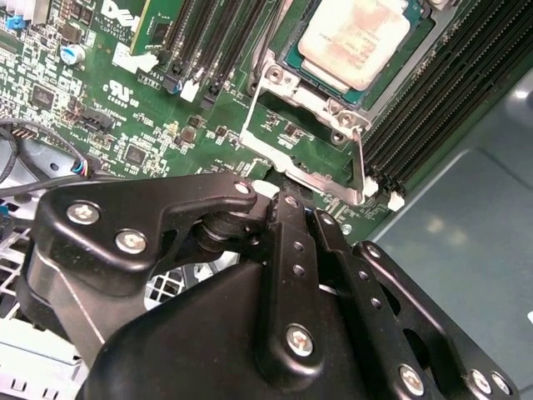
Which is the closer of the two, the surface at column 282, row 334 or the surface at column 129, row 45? the surface at column 282, row 334
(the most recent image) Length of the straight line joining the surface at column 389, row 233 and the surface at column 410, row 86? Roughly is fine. 0.09 metres
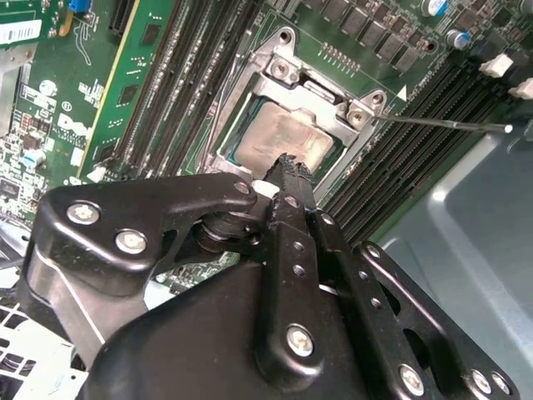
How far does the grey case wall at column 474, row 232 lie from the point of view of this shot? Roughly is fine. 0.16 metres
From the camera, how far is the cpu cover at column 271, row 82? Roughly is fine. 0.16 metres
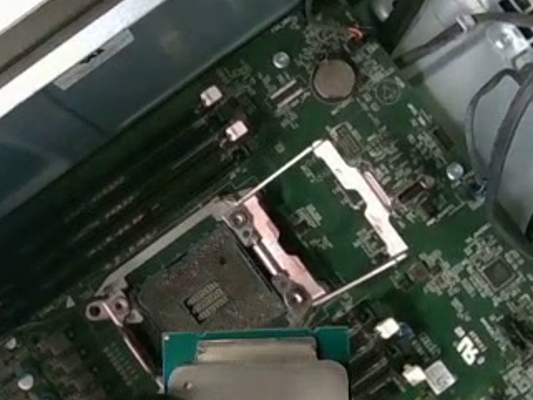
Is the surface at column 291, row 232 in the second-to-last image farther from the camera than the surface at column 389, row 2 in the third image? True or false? false
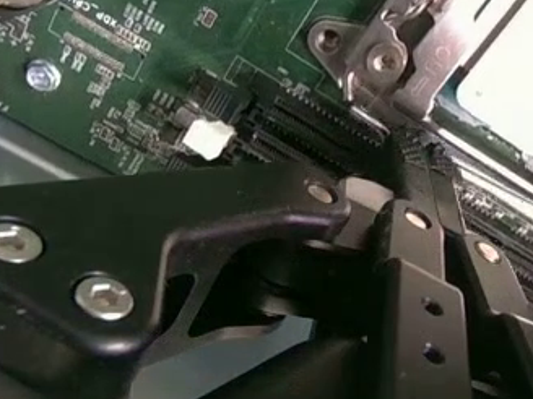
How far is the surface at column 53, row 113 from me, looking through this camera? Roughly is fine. 0.17 metres
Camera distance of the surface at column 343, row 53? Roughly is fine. 0.15 metres
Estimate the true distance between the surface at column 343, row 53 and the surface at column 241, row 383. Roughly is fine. 0.09 metres
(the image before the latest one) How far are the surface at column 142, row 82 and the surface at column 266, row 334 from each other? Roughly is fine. 0.14 metres
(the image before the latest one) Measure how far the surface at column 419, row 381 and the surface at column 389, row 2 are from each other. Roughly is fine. 0.19 metres
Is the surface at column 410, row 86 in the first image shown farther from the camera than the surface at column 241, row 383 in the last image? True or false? true
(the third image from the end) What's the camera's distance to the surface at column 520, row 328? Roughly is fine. 0.13 metres
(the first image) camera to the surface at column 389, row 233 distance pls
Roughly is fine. 0.22 metres
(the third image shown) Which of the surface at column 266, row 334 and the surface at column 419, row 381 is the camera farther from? the surface at column 419, row 381
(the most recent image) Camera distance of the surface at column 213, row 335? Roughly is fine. 0.10 metres
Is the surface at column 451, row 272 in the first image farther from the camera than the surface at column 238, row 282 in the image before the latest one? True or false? false
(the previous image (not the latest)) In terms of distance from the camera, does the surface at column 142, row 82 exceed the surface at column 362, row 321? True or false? false
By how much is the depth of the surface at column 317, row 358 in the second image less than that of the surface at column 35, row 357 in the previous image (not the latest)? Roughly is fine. 0.26 metres
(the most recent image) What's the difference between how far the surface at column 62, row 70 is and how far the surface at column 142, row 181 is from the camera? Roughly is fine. 0.07 metres
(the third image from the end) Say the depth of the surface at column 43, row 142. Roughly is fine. 0.19 metres
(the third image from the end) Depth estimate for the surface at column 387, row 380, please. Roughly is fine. 0.06 metres
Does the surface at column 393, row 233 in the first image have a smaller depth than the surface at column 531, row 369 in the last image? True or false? false
